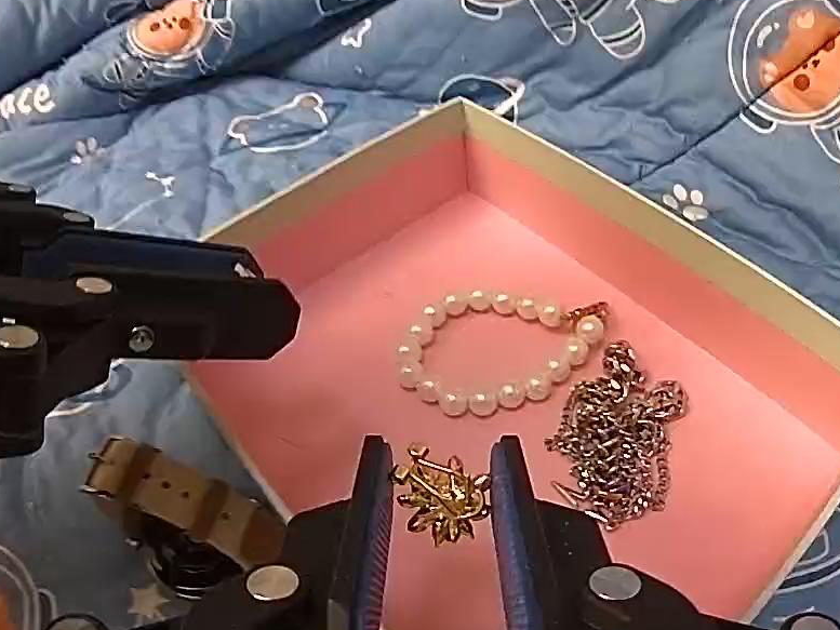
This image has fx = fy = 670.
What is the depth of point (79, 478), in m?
0.21
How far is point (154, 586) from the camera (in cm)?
18.4
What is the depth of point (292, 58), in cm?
37.5
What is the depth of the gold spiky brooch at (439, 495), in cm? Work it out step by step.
Physical size ≈ 2.7 cm
Edge pixels: (418, 533), (460, 459)
Size in the image = √((460 - 418)² + (533 - 459)²) = 85 px
Depth = focal length · physical size / size in the image = 670 · 2.7 / 85 = 21.3 cm
